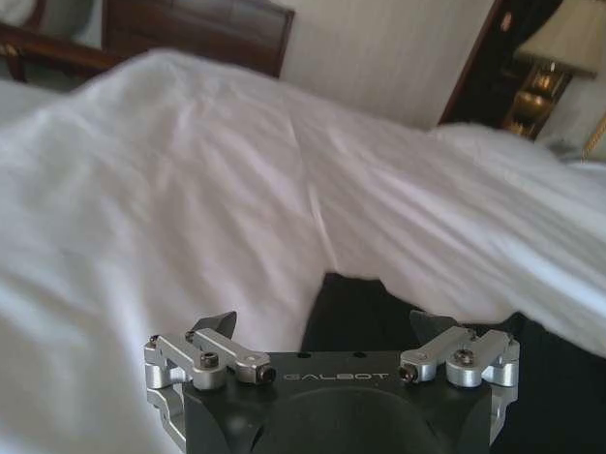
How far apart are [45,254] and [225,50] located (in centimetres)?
257.2

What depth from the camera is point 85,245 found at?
1.028 feet

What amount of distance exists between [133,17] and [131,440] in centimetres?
278.6

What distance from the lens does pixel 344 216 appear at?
515mm

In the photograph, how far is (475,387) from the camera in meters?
0.12

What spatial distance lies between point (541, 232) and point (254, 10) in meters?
2.40

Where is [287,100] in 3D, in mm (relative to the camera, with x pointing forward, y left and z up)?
(1057, 41, 349)

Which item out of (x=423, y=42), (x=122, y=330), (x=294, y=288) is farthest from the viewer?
(x=423, y=42)

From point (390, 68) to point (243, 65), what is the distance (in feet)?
4.31

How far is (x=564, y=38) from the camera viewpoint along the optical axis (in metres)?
1.90

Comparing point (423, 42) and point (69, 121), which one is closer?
point (69, 121)

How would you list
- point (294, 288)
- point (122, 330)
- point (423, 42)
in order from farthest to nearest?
point (423, 42) → point (294, 288) → point (122, 330)

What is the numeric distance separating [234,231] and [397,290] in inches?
7.19

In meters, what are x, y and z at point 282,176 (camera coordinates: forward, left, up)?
(0.564, 0.030, 0.074)

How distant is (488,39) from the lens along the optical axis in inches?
121.49

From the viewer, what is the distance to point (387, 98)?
10.929ft

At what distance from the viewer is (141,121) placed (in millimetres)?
625

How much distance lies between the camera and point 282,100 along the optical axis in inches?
40.68

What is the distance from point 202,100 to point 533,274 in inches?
27.80

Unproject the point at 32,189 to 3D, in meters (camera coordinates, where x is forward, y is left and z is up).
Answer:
(0.362, 0.258, 0.036)

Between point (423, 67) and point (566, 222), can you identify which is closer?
point (566, 222)

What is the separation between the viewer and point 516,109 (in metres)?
2.21

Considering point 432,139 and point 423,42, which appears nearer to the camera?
point 432,139
